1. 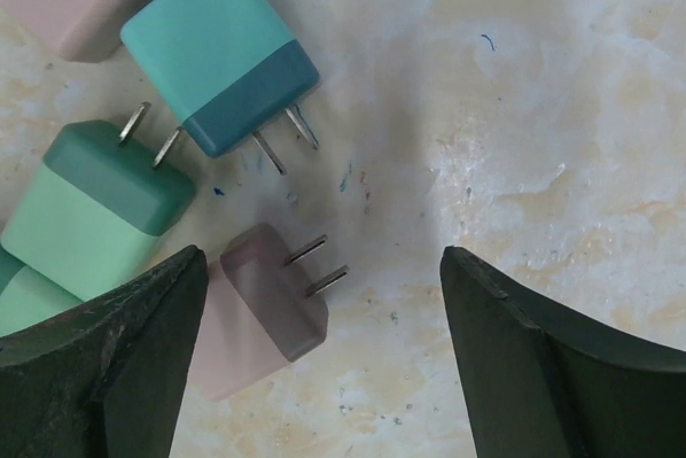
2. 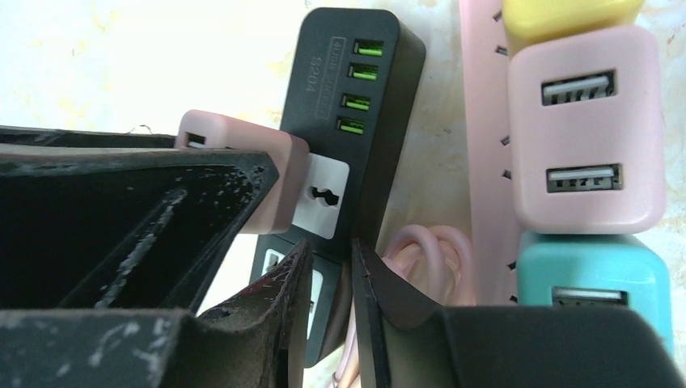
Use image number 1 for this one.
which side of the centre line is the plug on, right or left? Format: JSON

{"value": "left"}

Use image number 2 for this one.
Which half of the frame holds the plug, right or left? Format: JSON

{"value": "right"}

